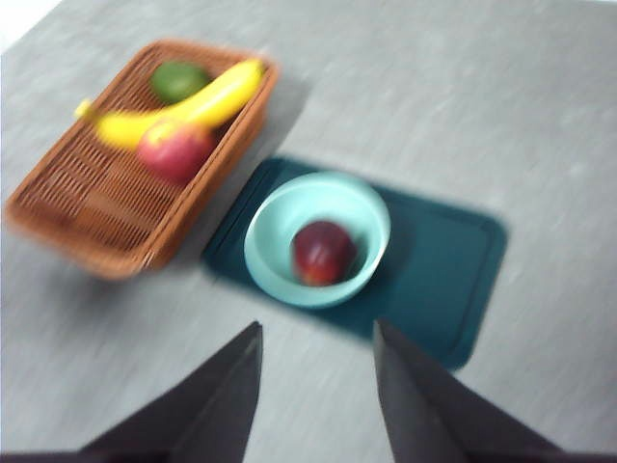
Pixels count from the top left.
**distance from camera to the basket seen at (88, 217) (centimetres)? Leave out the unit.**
48.4

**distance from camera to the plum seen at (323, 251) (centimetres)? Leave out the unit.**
36.3

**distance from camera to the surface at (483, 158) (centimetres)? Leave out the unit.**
45.5

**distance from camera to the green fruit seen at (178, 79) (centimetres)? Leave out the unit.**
50.8

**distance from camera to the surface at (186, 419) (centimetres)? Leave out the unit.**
7.5

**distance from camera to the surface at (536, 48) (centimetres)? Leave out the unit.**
52.2

